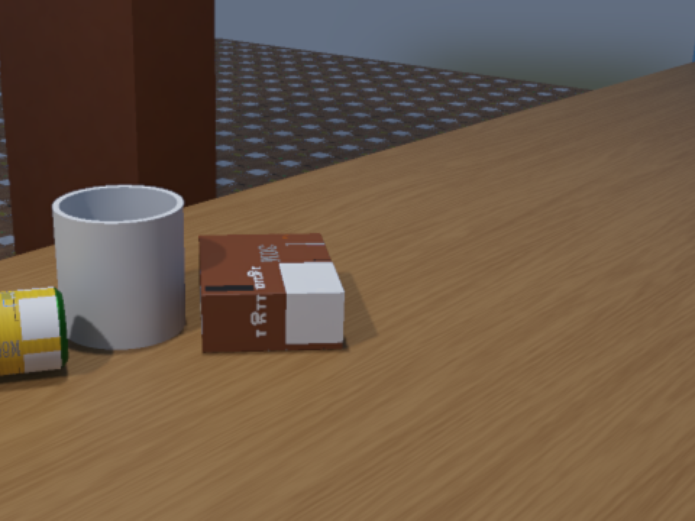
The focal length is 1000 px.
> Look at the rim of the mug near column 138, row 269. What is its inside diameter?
About 0.08 m
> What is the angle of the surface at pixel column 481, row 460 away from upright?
About 90°
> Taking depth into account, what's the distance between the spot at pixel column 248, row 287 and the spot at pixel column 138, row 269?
About 0.07 m
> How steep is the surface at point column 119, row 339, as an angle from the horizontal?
About 90°
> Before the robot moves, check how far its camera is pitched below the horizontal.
About 20°
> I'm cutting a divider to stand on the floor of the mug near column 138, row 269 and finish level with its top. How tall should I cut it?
About 0.09 m
